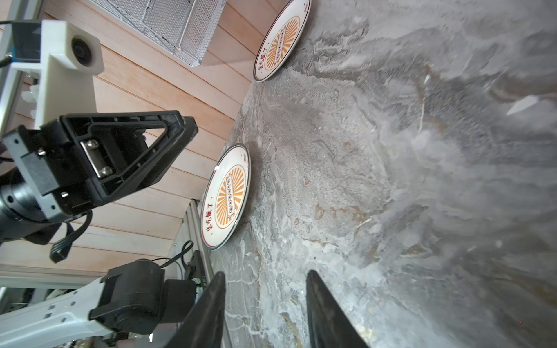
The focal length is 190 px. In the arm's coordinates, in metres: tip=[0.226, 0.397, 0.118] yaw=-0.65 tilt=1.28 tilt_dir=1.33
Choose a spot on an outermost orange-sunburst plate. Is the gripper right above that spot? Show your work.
Outermost orange-sunburst plate: at (227, 189)
Where the gripper would land: (375, 292)
Error right in the picture ≈ -0.250 m
Error up in the picture ≈ 0.194 m
Picture right, in the arm's axes = (cos(yaw), sin(yaw)) = (cos(-0.65), sin(-0.65)) = (0.796, -0.605)
Picture up, in the arm's axes = (-sin(yaw), cos(yaw)) = (0.605, 0.796)
Move = error right * picture right + error up * picture up = -0.250 * (0.796, -0.605) + 0.194 * (0.605, 0.796) = (-0.082, 0.306) m
Target = tip + move = (0.226, 0.397) + (-0.082, 0.306) = (0.144, 0.703) m
Length of the move = sqrt((-0.082)^2 + 0.306^2) = 0.317 m
Lined up (within 0.02 m)? 0.317 >= 0.02, so no
